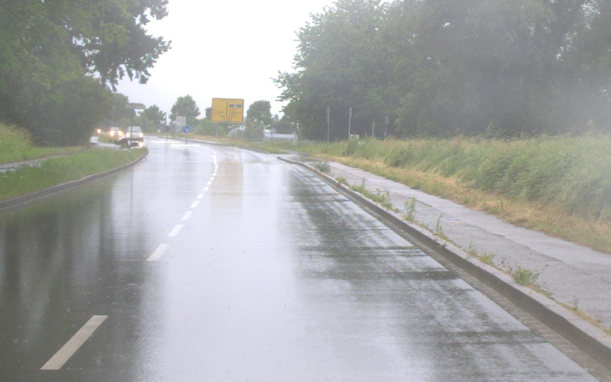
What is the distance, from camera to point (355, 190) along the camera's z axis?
41.4m

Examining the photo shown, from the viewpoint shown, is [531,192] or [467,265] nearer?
[467,265]

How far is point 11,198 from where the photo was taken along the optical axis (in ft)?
104

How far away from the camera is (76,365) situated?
34.0ft

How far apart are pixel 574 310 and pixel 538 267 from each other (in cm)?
450

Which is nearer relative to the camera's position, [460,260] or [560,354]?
[560,354]

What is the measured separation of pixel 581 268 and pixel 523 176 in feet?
52.9

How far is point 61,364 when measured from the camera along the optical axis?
1040 centimetres

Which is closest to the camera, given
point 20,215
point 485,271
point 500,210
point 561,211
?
point 485,271

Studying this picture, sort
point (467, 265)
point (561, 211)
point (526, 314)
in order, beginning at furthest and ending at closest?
1. point (561, 211)
2. point (467, 265)
3. point (526, 314)

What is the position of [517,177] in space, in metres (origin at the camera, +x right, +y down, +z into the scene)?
(4.79, -0.30, 34.99)

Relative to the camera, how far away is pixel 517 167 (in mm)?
35205

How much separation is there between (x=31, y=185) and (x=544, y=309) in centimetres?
2282

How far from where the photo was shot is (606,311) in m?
12.9

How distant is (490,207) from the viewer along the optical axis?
30.5 meters

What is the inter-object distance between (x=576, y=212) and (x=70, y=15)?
22.8 m

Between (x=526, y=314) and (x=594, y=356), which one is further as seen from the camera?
(x=526, y=314)

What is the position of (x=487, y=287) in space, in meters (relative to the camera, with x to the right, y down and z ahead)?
(1.88, 0.98, 15.99)

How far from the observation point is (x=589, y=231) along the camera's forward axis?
2177 centimetres

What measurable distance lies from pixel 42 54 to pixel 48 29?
4.15 meters

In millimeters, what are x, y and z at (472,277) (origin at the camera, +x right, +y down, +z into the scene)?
(1906, 973, 17683)

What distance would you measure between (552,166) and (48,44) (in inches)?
747

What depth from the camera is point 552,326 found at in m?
12.7
